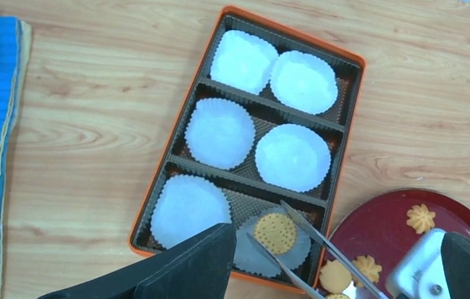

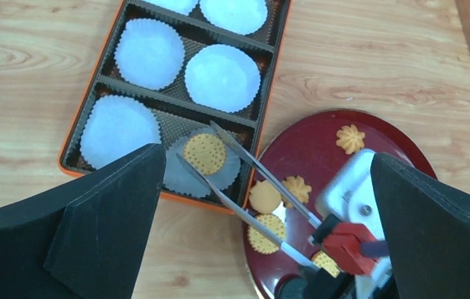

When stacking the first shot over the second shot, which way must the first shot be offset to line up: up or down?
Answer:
Up
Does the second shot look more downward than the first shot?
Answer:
Yes
